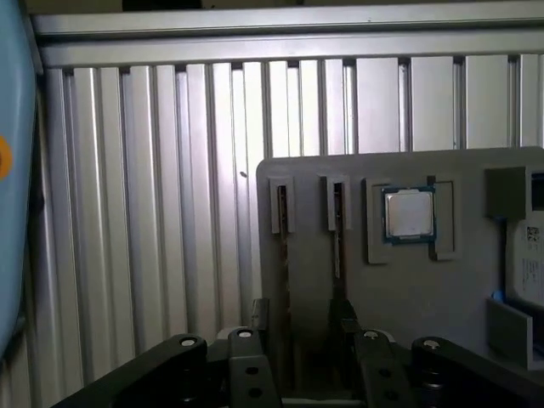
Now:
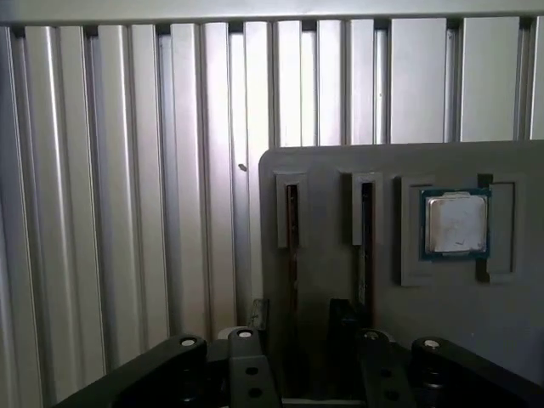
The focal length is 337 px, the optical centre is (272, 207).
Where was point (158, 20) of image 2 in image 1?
[176, 62]
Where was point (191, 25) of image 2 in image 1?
[202, 65]
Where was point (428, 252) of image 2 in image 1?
[389, 237]
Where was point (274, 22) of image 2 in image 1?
[266, 62]
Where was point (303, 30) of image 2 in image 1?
[288, 67]
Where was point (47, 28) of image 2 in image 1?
[90, 69]
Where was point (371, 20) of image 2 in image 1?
[340, 60]
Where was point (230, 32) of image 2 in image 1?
[233, 70]
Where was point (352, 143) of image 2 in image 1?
[328, 153]
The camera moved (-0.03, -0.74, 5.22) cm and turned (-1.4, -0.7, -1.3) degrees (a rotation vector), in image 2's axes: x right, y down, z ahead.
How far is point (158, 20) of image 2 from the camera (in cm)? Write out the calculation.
In image 1: (176, 62)
Lens distortion: small
With the camera's turn undone = (176, 62) rotated by (1.4, 0.7, 1.3) degrees = (183, 51)
Disparity in y = 51 - 20 = 31 px
Pixels from centre = 51 - 207 = -156 px
Depth = (focal length * move down - pixels from centre * move ahead) / disparity = (337 * (-0.74) - (-156) * 5.22) / 31 = (-249.38 - (-814.32)) / 31 = 564.94 / 31 = 18.2 cm
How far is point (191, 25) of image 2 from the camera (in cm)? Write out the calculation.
In image 1: (202, 65)
Lens distortion: small
With the camera's turn undone = (202, 65) rotated by (1.4, 0.7, 1.3) degrees = (209, 54)
Disparity in y = 54 - 25 = 29 px
Pixels from centre = 54 - 207 = -153 px
Depth = (focal length * move down - pixels from centre * move ahead) / disparity = (337 * (-0.74) - (-153) * 5.22) / 29 = (-249.38 - (-798.66)) / 29 = 549.28 / 29 = 18.9 cm
